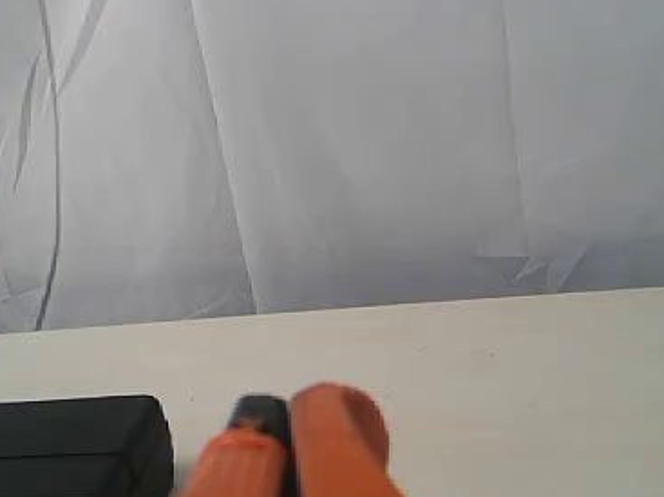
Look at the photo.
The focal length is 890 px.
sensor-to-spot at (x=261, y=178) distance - 76 centimetres.
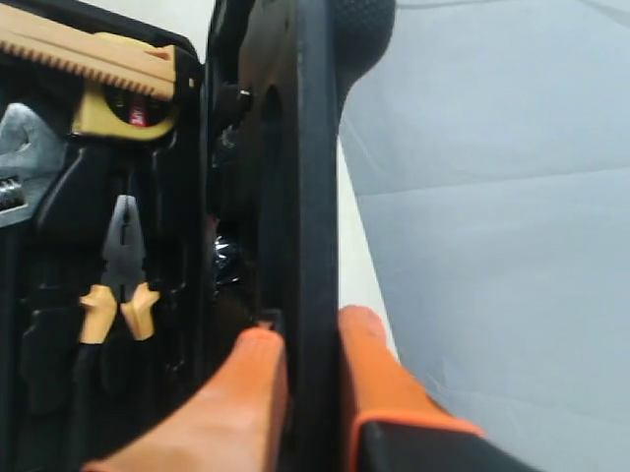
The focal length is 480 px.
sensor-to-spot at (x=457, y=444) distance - 7 centimetres.
